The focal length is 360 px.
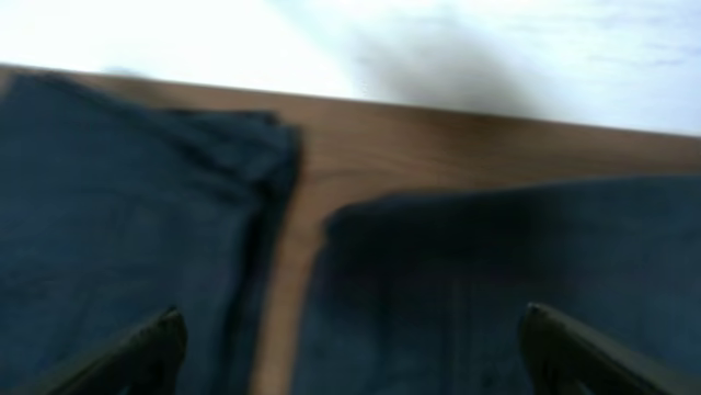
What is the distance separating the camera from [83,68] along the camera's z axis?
0.341 meters

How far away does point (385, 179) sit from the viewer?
10.32 inches

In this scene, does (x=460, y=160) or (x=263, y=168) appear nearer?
(x=263, y=168)

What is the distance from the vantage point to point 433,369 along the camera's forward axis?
0.206m

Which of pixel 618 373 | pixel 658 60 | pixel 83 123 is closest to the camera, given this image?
pixel 618 373

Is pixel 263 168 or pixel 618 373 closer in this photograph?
pixel 618 373

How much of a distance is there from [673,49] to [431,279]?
19.0 centimetres

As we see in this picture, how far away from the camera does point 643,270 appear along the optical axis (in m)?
0.216

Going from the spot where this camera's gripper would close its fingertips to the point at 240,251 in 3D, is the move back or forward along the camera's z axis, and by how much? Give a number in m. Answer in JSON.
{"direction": "forward", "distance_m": 0.124}

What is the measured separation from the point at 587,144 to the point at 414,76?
136 millimetres

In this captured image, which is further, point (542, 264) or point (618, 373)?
point (542, 264)

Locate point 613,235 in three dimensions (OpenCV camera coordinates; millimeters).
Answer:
(168, 24, 227)

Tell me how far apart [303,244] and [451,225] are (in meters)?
0.102

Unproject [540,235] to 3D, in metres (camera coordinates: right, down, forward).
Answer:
(0.122, 0.024, 0.232)

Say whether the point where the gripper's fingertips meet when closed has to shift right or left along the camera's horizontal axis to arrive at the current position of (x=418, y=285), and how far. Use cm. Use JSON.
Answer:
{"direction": "right", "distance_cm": 4.2}

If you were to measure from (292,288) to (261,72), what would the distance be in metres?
0.176

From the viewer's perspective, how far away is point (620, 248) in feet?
0.732

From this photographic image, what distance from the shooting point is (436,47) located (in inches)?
9.16

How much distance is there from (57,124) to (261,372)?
0.207 meters

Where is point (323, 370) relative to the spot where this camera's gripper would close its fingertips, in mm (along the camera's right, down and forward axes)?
(-17, 69, 116)

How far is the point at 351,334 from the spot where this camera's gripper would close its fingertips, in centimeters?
13.3

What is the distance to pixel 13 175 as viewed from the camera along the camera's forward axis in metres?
0.228

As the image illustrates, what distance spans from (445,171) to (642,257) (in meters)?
0.133

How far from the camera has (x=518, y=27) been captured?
0.208 m

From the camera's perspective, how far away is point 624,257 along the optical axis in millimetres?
221

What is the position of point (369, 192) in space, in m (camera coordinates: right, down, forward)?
(0.011, -0.004, 0.259)

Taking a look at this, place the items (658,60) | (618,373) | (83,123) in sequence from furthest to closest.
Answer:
(83,123)
(658,60)
(618,373)
